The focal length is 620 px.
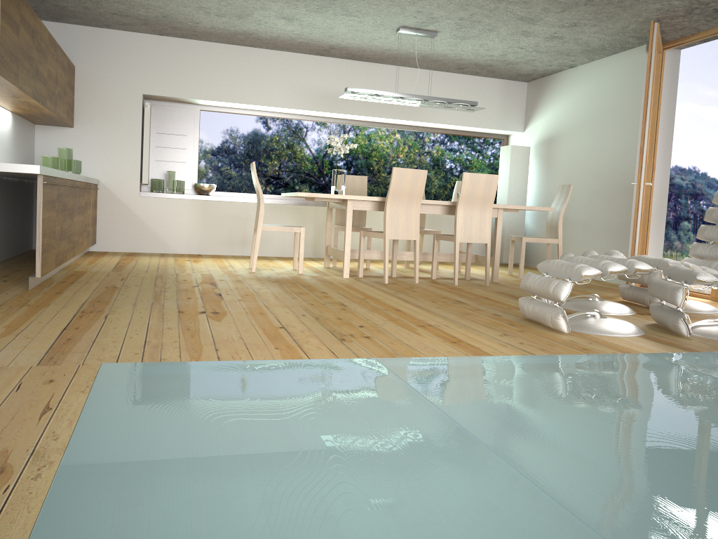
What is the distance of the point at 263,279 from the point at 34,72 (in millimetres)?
2389

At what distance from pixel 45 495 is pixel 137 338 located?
1.55m

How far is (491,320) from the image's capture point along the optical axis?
3.86 m

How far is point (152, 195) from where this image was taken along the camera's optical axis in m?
7.09

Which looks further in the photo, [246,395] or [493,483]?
[246,395]

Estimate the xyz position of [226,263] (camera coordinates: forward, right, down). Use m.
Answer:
(6.42, -1.37, 0.13)

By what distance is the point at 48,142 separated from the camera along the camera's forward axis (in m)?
6.74

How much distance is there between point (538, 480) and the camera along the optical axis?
1.55m

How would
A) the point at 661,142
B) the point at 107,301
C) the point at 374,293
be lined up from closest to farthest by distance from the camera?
the point at 107,301, the point at 374,293, the point at 661,142

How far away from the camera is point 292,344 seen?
2.88 metres

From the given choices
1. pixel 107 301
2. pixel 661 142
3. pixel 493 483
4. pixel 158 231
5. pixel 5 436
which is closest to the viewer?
pixel 493 483

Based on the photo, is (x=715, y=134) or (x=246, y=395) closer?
(x=246, y=395)

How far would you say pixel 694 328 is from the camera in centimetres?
379

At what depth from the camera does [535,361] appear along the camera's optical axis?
9.27 ft

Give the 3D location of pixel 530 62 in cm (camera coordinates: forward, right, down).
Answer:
(727, 201, -220)

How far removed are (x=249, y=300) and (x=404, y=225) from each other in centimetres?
191

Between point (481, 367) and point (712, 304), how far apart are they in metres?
3.57

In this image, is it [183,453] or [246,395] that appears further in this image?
[246,395]

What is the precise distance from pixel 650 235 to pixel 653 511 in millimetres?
5636

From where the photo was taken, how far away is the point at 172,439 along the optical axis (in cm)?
167

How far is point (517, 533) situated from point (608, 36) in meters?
5.87

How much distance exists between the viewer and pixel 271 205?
749 cm

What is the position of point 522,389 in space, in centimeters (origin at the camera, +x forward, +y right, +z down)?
(235, 62, 52)
